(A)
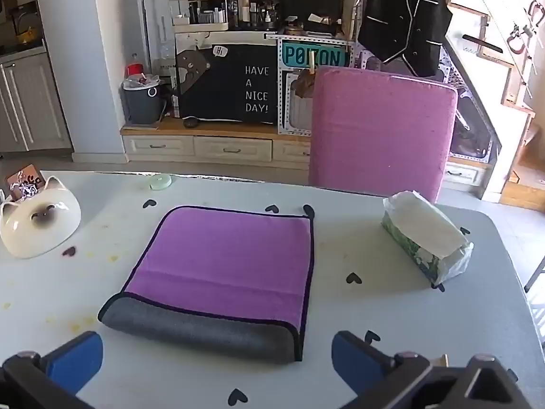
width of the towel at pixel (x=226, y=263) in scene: 30 cm
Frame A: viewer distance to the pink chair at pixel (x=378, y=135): 158 cm
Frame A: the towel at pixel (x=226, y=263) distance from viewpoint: 60 cm
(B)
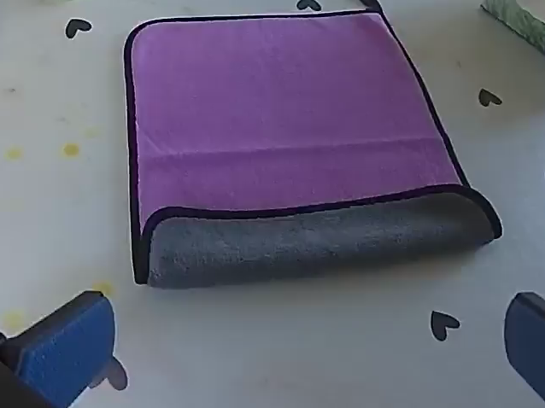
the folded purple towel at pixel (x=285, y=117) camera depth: 59 cm
